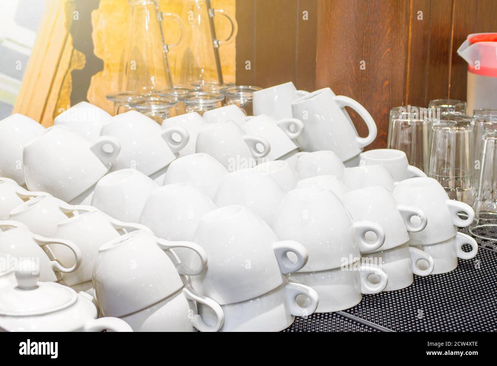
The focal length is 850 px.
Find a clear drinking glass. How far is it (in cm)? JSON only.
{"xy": [453, 157], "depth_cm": 112.7}
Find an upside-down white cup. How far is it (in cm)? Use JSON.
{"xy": [242, 256], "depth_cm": 79.9}
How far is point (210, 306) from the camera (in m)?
0.799
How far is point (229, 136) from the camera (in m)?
1.096
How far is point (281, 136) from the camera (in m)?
1.141
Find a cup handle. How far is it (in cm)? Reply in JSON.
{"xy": [363, 115], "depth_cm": 112.3}
